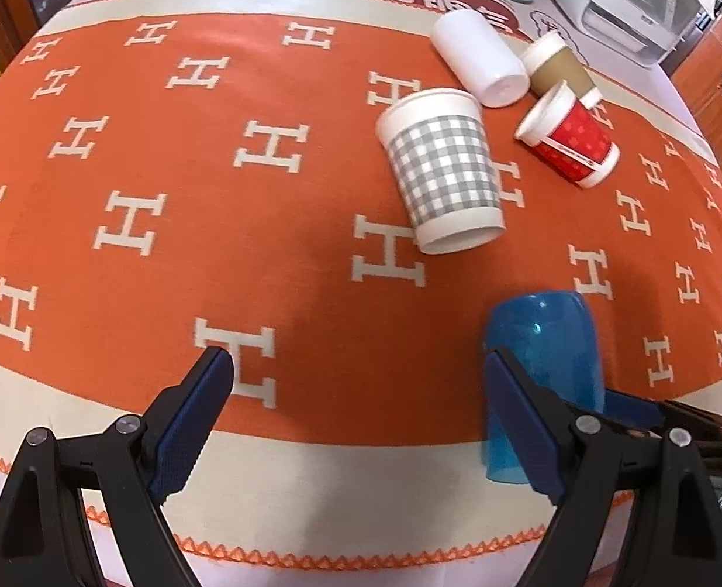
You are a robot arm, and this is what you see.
Where in the image can you see the red paper cup? -> x=569, y=136
Where in the image do you see a grey-checked paper cup, and how far from the camera (in cm)? -> x=443, y=171, 21.8 centimeters
